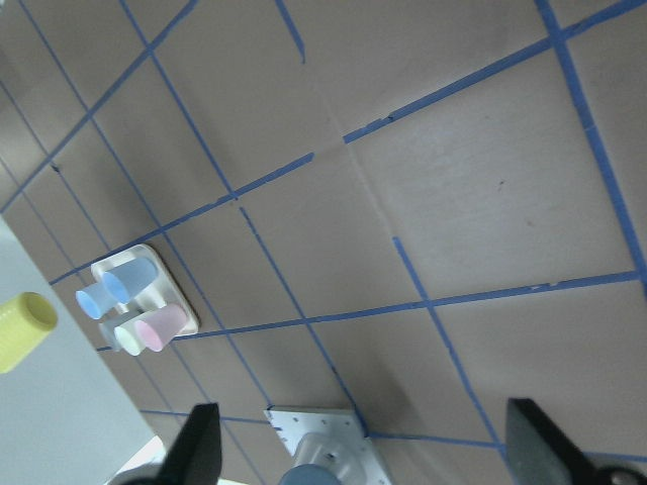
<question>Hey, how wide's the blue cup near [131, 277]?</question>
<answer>2.6 in</answer>
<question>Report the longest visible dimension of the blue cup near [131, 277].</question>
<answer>3.8 in</answer>
